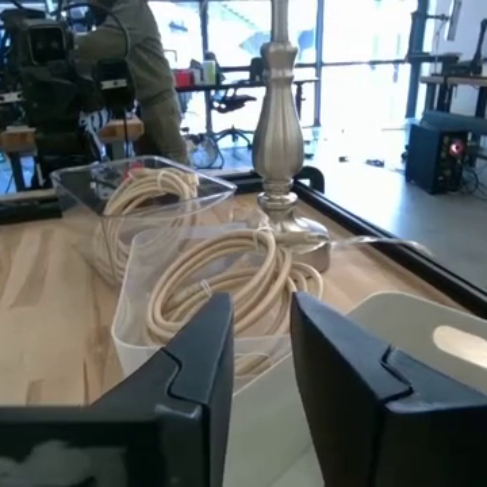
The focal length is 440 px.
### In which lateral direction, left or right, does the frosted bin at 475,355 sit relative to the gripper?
The frosted bin at 475,355? right.

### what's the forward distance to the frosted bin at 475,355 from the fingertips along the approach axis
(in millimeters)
Around 139 millimeters forward.

